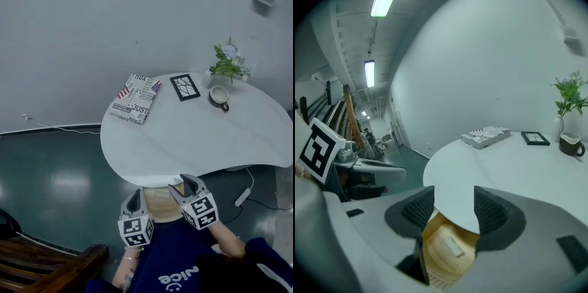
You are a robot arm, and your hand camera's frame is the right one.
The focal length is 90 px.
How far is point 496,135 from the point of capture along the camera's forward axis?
36.2 cm

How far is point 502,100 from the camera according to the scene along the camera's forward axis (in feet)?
1.400

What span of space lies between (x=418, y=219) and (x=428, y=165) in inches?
11.37

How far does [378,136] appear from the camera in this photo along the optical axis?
380.7 cm

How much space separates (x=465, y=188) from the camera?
0.682ft

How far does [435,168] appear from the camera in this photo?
0.332 meters

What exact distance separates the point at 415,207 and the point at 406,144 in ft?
10.002

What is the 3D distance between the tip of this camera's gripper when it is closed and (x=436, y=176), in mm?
188

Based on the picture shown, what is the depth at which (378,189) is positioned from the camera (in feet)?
0.480

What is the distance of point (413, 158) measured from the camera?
2.232 metres

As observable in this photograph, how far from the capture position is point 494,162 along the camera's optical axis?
0.259 metres

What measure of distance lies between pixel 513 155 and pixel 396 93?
2.709m

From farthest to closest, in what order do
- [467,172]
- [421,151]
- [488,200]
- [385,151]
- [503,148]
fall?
[385,151] > [421,151] > [503,148] > [467,172] > [488,200]

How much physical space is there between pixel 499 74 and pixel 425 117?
3.533ft

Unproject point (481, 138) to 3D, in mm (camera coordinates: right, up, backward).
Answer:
(186, 37, -377)

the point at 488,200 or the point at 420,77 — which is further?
the point at 420,77

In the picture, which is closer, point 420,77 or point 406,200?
point 406,200

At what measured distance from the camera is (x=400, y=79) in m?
1.463

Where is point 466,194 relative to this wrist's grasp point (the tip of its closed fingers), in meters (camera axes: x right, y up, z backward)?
(0.049, -0.067, -0.082)

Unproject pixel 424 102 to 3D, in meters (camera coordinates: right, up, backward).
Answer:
(-0.246, 0.605, -1.132)

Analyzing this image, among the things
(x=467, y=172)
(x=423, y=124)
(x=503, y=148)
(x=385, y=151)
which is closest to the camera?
(x=467, y=172)

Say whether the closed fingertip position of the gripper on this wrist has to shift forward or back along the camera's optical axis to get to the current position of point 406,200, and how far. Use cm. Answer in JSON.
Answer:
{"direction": "back", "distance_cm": 3.5}

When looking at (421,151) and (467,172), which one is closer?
(467,172)

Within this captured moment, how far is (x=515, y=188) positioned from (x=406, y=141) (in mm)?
2907

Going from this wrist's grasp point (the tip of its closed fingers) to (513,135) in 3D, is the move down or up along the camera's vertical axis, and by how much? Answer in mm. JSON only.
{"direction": "up", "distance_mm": 117}

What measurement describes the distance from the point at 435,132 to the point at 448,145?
0.742 m

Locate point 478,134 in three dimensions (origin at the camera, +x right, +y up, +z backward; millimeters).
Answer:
(198, 64, -434)
